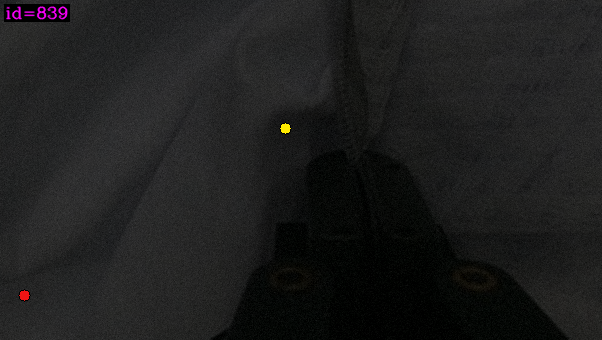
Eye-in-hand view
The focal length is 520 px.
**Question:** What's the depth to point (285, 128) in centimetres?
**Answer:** 12.0

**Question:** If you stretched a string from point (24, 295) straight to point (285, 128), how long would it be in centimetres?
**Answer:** 9.6

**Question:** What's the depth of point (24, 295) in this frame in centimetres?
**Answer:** 15.2

